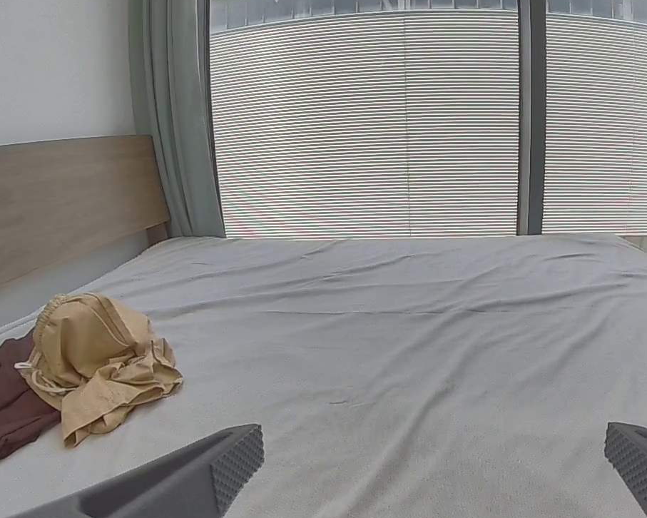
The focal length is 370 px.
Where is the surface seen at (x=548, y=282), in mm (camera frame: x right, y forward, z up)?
(586, 851, -69)

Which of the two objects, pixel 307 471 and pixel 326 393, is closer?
pixel 307 471

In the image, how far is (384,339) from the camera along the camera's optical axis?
722mm

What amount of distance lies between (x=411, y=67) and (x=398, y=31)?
16.5cm

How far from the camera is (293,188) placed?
1669 millimetres

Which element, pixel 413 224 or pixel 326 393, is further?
pixel 413 224

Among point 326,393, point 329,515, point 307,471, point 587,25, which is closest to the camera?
point 329,515

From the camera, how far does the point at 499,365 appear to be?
1.882ft

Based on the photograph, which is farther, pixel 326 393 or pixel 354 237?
pixel 354 237

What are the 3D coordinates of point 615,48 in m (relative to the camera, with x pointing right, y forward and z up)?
(1.115, 1.032, 0.861)

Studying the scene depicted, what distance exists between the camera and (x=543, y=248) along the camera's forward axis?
3.710 ft

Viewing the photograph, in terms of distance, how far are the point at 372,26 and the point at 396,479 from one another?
5.205ft

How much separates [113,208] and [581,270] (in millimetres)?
1679

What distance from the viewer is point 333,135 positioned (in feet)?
5.12

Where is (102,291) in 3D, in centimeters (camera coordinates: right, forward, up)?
(-70.6, 114.4, -10.4)

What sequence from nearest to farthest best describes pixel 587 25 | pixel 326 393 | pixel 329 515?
1. pixel 329 515
2. pixel 326 393
3. pixel 587 25

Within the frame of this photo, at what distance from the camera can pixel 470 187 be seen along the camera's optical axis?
147.6 cm

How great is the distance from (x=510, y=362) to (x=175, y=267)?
3.654 feet

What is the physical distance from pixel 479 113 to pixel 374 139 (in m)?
0.46

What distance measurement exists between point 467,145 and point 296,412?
1.30 metres

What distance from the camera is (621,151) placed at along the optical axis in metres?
1.14

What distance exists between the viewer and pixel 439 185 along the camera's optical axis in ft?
4.95

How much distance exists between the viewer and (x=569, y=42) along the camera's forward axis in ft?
3.58
